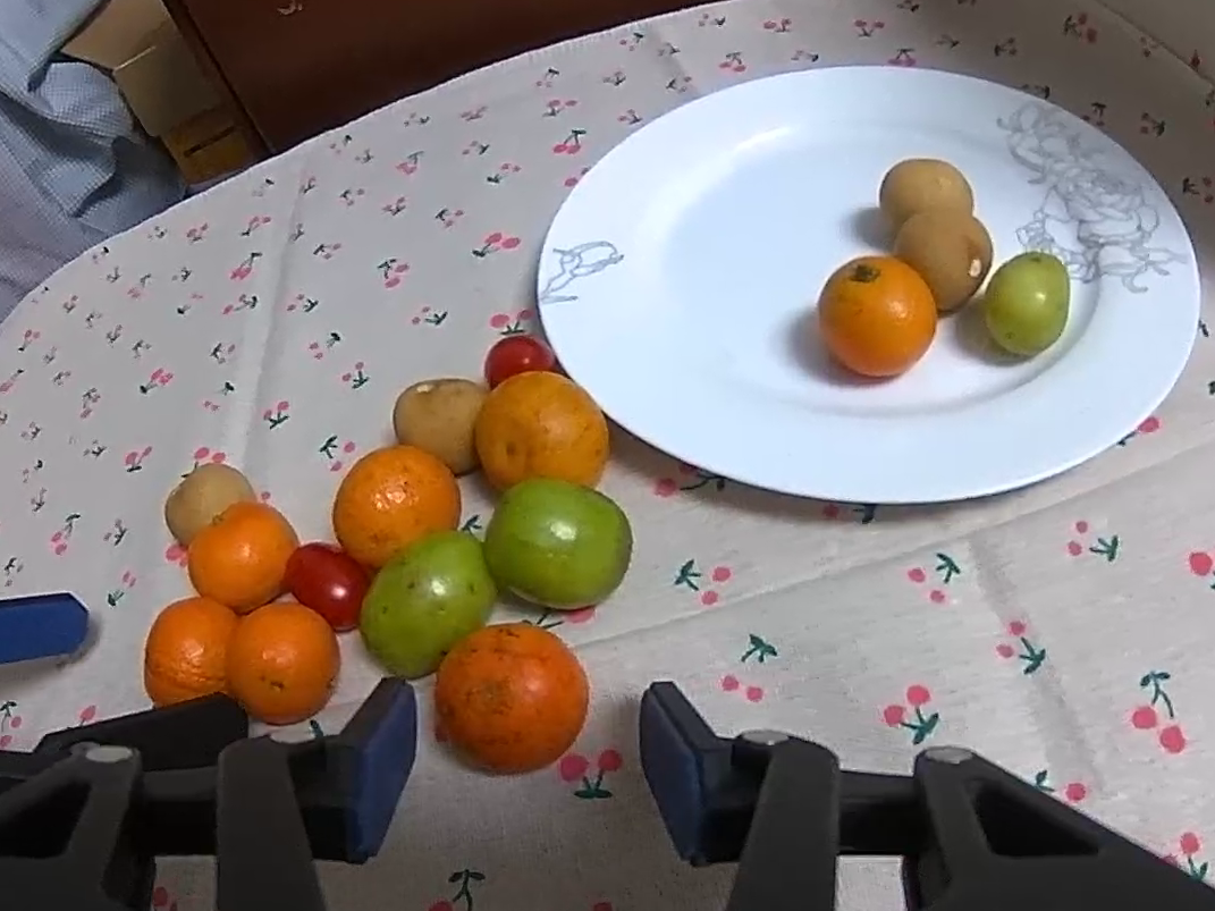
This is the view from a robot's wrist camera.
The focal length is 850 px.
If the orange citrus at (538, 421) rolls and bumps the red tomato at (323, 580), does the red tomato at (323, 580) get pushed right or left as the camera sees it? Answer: left
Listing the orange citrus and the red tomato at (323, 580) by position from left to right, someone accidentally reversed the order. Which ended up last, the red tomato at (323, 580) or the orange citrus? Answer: the red tomato
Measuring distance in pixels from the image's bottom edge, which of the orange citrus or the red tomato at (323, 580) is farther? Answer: the orange citrus
